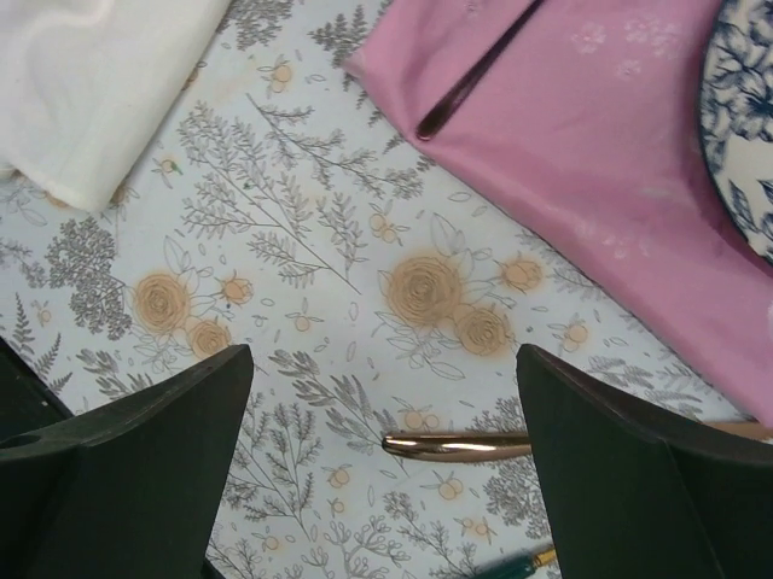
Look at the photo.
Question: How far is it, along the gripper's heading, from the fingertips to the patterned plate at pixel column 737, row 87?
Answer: Roughly 0.142 meters.

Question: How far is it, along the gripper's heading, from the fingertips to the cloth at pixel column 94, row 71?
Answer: Roughly 0.221 meters.

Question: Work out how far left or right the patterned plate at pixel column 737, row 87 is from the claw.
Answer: My estimate is 0.170 meters to the right.

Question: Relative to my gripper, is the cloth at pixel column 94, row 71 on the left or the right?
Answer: For the cloth at pixel column 94, row 71, it's left.

